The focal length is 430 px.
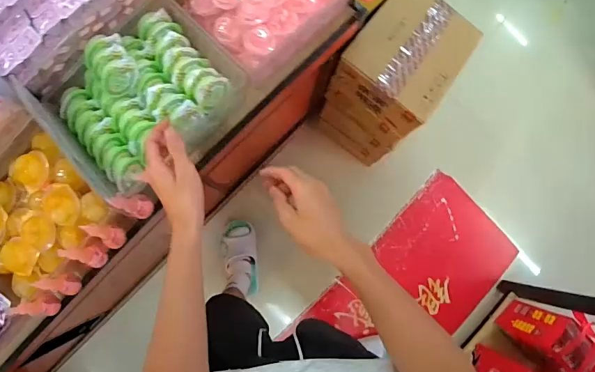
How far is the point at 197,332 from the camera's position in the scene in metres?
0.47

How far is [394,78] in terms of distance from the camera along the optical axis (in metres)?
0.92

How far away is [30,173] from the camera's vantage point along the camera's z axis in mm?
635

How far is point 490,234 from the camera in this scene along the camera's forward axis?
4.894ft

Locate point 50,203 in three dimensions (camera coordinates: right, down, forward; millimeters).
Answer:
(-411, 41, 633)

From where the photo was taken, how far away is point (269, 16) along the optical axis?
0.71 m

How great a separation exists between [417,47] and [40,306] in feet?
3.10

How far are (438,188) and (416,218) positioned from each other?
14.0 cm

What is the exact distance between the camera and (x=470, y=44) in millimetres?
937

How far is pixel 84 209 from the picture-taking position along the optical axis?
67.6cm

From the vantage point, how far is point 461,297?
1.46 metres

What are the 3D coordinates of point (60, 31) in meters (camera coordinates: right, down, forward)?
(-0.410, -0.254, 0.623)

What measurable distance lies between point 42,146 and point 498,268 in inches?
60.44

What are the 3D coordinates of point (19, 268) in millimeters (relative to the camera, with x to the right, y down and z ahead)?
(-480, 159, 625)

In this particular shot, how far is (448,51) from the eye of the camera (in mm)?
935
